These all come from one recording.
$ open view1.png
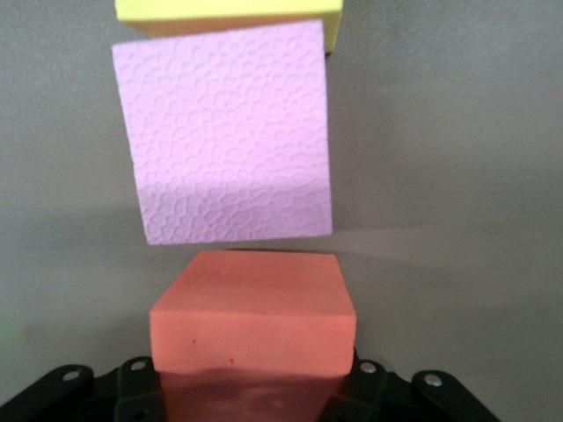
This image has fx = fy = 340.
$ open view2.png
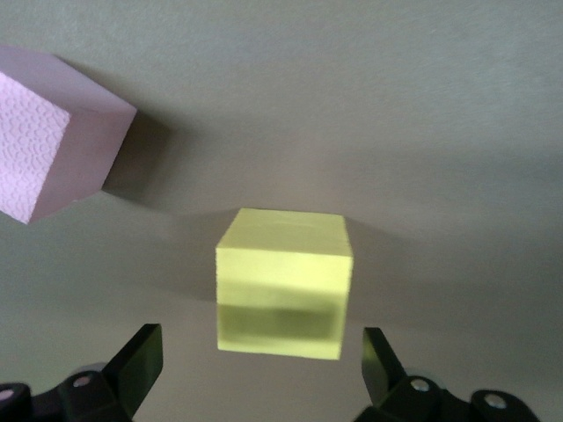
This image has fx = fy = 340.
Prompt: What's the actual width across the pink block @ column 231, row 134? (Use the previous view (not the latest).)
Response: Probably around 5.8 centimeters.

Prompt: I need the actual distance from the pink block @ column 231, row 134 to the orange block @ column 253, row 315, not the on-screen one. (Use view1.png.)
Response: About 5.5 centimeters apart.

